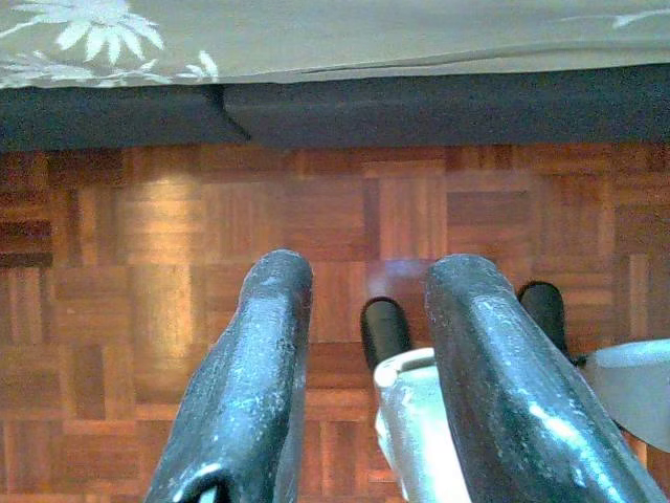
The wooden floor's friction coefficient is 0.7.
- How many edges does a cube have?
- 12 edges
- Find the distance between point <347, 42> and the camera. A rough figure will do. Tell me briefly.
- Point <347, 42> lies at roughly 0.32 metres from the camera.
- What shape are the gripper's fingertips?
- The gripper's fingertips are rounded.
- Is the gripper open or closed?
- The gripper is open.
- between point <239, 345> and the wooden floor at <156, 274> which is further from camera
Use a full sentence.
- In terms of distance to the camera, between point <239, 345> and the wooden floor at <156, 274> the larger belongs to the wooden floor at <156, 274>.
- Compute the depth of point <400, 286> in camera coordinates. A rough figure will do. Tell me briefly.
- Point <400, 286> sits 0.67 metres from the camera.
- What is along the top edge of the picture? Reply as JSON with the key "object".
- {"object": "floral fabric"}
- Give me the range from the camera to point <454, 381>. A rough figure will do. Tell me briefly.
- Point <454, 381> appears at a camera distance of 0.08 metres.
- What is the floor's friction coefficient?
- 0.7
